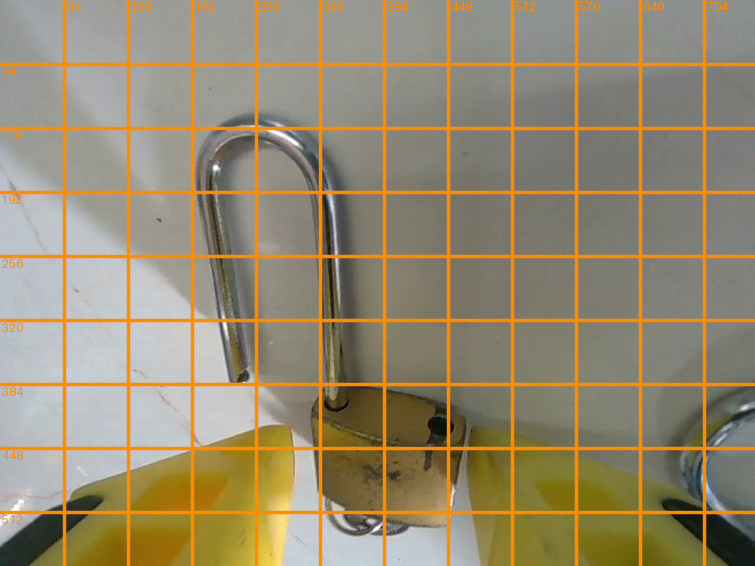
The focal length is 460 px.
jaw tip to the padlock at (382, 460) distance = 0.7 centimeters
